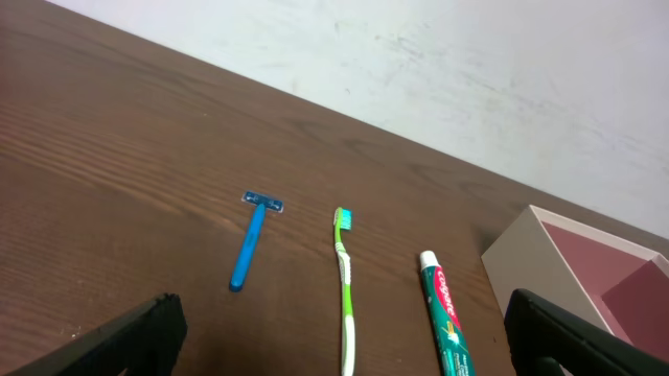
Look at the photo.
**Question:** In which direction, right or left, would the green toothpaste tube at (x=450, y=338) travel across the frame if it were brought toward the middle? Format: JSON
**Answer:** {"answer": "left"}

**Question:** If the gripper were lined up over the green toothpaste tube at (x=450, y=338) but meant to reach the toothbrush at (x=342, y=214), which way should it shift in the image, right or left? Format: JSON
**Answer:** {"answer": "left"}

